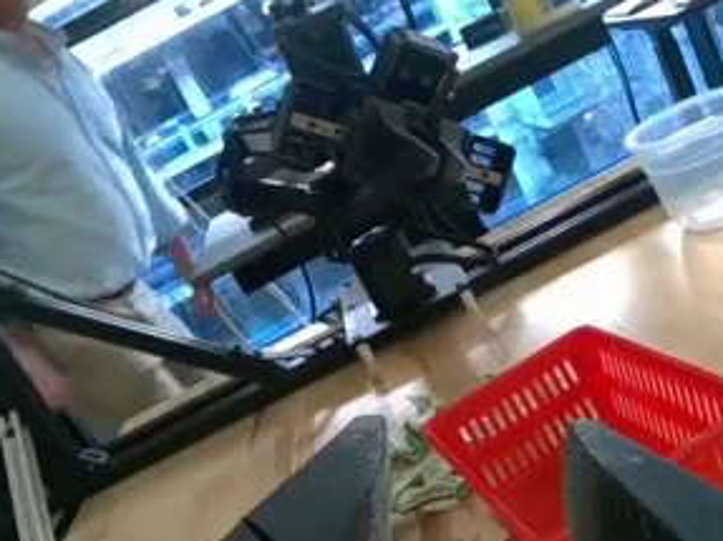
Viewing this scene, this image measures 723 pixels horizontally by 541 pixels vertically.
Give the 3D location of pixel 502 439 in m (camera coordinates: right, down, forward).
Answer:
(0.079, 0.094, 0.449)

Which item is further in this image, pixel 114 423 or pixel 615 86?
pixel 615 86

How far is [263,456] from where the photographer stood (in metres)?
0.657

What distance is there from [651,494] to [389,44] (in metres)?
0.554

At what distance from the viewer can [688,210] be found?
64.1 centimetres

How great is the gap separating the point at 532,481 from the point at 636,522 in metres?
0.380

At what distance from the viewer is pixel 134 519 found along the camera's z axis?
67.1cm

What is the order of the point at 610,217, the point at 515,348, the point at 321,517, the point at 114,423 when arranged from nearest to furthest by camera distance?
the point at 321,517 → the point at 515,348 → the point at 610,217 → the point at 114,423

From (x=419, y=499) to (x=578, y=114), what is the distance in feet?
6.900

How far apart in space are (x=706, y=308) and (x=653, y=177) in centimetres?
16.2

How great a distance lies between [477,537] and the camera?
42.2 cm

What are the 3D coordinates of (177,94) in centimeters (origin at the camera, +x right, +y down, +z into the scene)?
(-55.7, -53.5, 256.4)

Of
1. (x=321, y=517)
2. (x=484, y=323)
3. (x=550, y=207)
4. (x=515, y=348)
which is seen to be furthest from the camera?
(x=550, y=207)

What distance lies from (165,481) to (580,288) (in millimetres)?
393

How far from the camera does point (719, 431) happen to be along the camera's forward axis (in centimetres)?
31.4

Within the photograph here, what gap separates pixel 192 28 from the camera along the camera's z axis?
2.504 metres

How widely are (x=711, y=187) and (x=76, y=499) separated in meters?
0.624

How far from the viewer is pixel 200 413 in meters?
0.780

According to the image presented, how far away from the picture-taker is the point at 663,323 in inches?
21.15

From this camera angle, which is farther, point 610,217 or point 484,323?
point 610,217

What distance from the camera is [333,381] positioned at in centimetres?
73.5

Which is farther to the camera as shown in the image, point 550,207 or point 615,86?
point 615,86

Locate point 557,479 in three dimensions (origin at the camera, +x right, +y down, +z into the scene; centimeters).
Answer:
(10.6, 11.3, 43.2)
